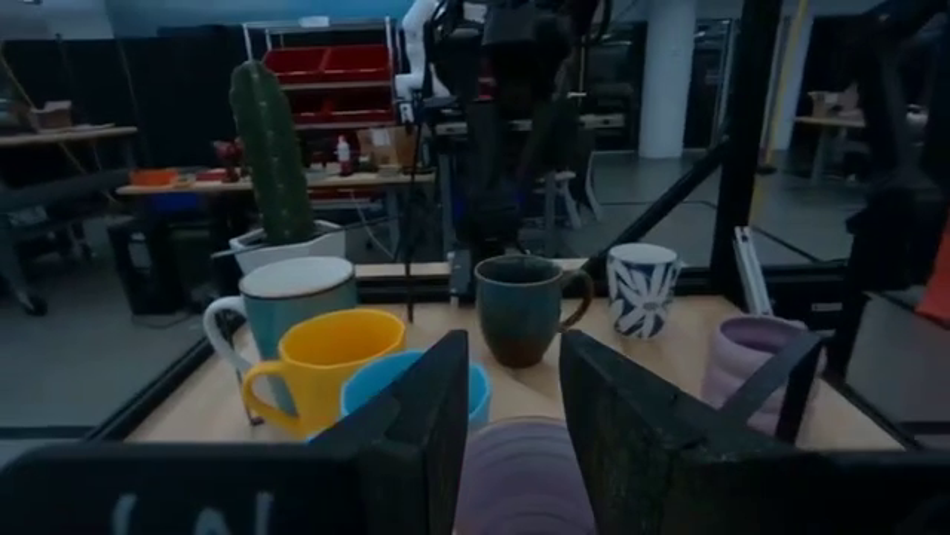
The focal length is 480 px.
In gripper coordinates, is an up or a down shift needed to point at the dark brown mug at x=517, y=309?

down

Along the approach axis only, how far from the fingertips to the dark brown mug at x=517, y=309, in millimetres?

374 millimetres

